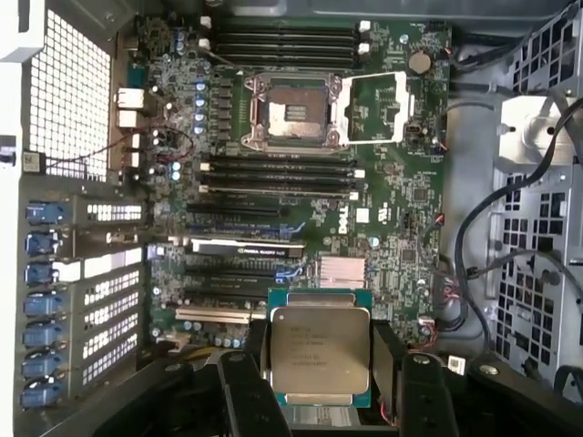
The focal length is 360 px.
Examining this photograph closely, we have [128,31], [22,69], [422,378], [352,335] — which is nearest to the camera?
[422,378]

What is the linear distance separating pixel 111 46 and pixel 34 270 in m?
0.202

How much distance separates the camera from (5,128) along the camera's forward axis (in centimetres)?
20.4

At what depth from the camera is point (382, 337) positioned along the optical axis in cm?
14.0

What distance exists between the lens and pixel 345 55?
337 millimetres

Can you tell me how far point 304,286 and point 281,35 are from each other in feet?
0.790

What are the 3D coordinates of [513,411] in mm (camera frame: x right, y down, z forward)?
(61, 52, 99)

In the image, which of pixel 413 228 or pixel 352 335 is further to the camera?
pixel 413 228

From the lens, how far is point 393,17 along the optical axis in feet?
1.099

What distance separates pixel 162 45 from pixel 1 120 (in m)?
0.188

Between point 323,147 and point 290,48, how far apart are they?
0.099 meters

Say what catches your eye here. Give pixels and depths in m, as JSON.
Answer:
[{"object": "cpu", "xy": [321, 350], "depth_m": 0.154}]

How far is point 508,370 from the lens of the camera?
0.108 m

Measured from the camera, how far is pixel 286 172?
342mm

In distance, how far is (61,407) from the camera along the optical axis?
247 millimetres

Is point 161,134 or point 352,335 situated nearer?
point 352,335

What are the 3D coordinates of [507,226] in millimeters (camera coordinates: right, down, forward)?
(206, 3, 341)

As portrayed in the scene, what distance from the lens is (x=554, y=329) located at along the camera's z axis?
0.885 feet
